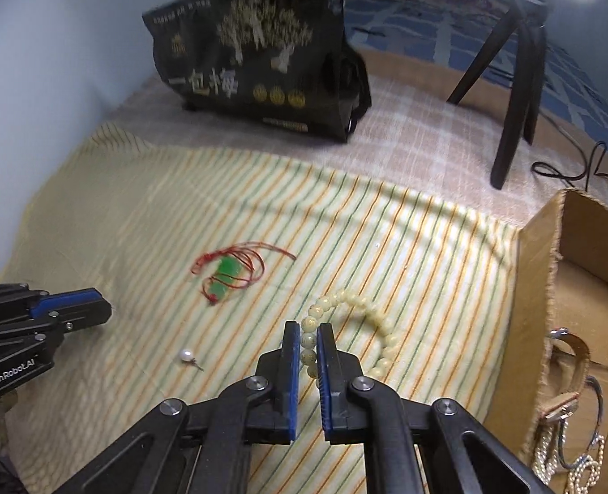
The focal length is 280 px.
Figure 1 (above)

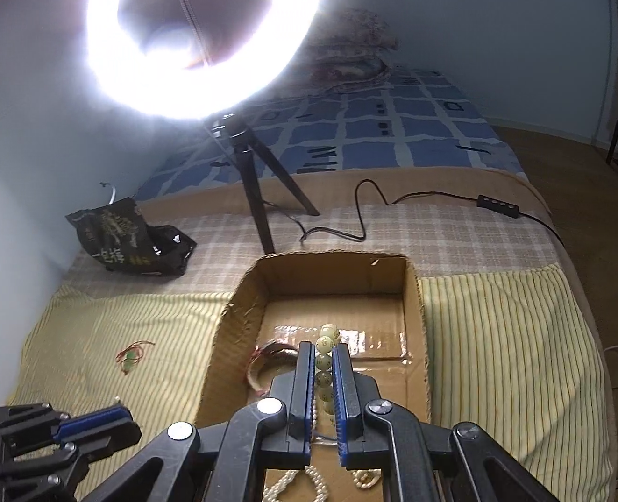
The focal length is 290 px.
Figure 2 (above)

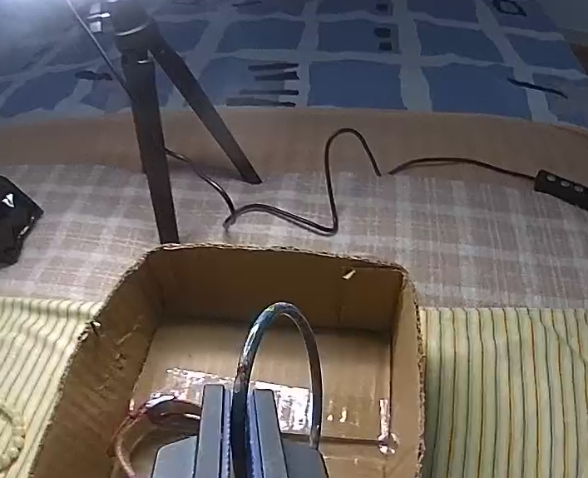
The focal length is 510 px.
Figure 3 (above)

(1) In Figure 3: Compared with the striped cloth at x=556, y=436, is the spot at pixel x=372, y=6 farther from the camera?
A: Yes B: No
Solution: A
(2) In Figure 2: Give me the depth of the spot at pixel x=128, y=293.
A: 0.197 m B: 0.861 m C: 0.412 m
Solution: C
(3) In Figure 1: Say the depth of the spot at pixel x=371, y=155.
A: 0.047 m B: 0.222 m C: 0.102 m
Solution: B
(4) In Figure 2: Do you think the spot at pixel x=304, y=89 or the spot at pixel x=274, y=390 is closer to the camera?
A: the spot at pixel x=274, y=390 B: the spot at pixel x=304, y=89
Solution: A
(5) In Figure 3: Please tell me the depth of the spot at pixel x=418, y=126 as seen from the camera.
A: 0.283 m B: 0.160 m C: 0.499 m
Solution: C
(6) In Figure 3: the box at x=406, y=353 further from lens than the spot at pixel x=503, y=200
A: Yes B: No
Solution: B
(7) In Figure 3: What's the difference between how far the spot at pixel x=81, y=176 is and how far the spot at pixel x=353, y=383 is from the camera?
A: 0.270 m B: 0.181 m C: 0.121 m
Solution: B
